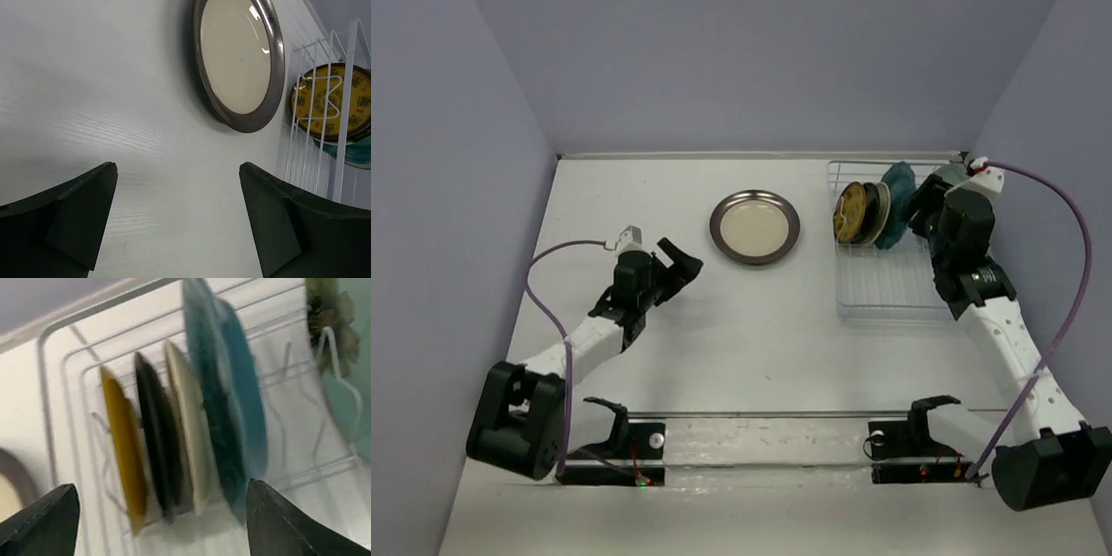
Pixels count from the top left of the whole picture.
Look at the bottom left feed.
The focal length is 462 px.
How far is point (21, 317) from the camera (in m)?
0.618
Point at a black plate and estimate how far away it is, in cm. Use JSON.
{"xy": [158, 436], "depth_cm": 32.8}
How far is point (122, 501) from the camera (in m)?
0.465
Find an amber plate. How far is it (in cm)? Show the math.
Pixel: (125, 449)
Opposite edges: (114, 375), (142, 527)
Span in the image = √((142 − 114)² + (527 − 375)²) = 155 px
True span ≈ 12.5 cm
Distance = focal length × true span / span in the image = 462 × 12.5 / 155 = 37.3 cm
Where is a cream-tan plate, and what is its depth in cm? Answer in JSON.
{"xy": [187, 425], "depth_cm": 32.0}
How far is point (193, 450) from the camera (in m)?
0.322
